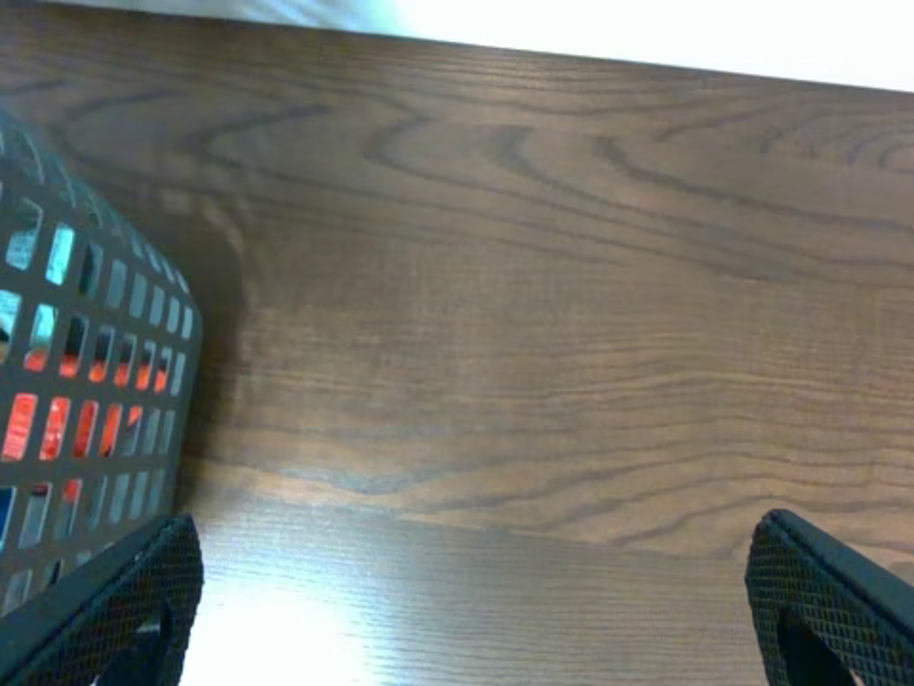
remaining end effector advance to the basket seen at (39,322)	0.146 metres
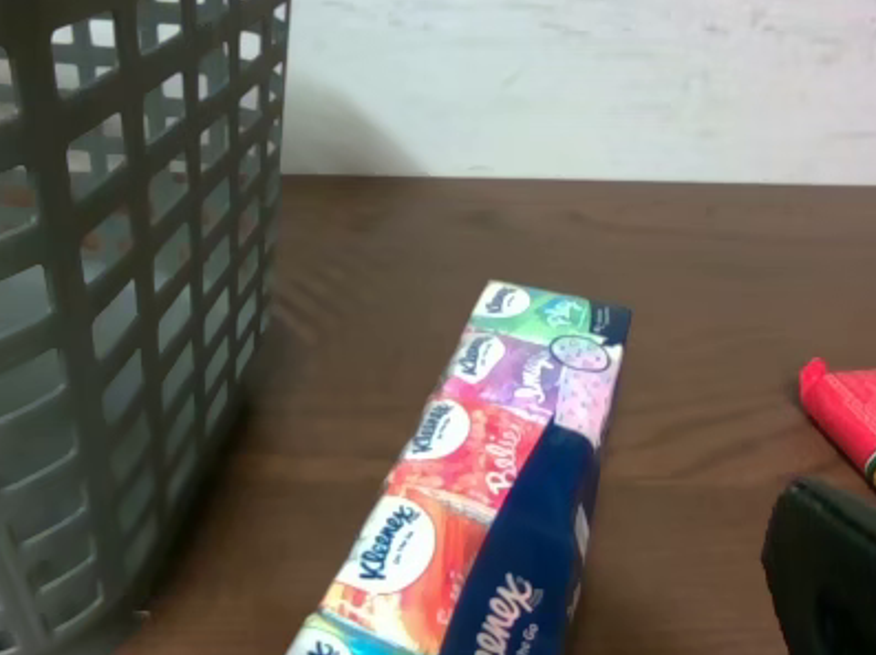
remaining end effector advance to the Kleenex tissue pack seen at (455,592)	0.084 metres
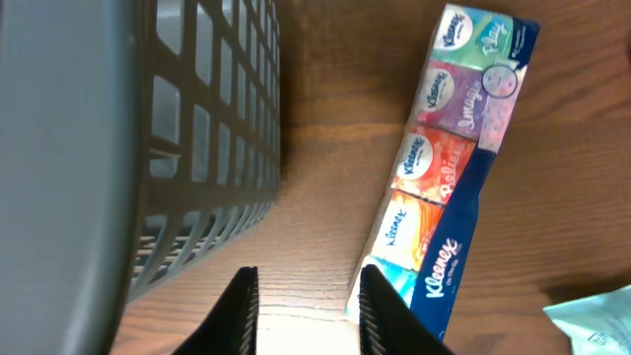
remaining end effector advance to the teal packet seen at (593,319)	0.102 metres
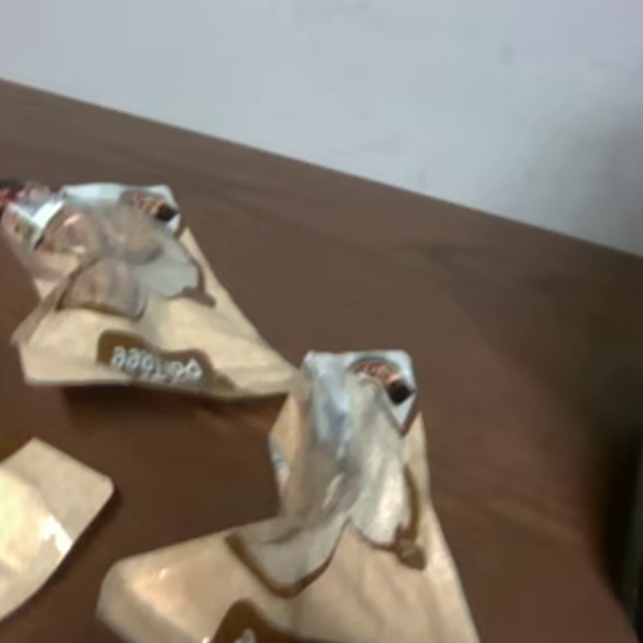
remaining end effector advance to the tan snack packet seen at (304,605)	0.095 metres
